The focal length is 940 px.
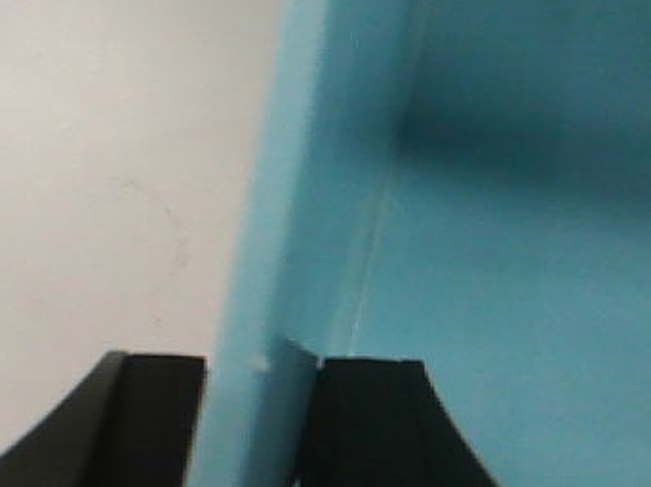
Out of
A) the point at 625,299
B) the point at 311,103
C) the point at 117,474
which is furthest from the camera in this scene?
the point at 625,299

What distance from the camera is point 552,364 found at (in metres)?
0.207

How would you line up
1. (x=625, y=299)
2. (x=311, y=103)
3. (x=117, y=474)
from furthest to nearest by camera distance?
(x=625, y=299)
(x=311, y=103)
(x=117, y=474)

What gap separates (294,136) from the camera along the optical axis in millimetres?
200

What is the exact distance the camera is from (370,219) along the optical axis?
205mm

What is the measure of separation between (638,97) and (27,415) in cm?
17.2

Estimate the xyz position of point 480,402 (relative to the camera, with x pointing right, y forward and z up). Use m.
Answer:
(0.033, 0.209, -0.034)

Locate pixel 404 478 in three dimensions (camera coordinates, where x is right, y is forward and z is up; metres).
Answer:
(0.007, 0.090, -0.022)

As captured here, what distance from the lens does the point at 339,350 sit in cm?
20.5

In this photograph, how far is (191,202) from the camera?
0.775 feet

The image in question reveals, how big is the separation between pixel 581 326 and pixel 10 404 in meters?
0.148

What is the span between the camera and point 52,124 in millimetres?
236

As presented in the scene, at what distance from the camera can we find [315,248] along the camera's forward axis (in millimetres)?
166

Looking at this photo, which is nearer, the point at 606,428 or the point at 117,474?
the point at 117,474

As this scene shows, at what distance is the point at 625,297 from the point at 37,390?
150 millimetres

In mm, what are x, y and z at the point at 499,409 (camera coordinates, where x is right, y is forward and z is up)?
(37, 208, -36)

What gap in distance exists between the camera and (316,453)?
0.321ft

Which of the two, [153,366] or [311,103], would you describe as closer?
[153,366]

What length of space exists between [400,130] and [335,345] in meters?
0.049

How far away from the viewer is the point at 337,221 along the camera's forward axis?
18.1 cm

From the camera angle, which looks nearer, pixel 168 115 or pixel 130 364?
pixel 130 364

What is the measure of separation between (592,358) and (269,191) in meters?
0.079

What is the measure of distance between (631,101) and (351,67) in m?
0.072
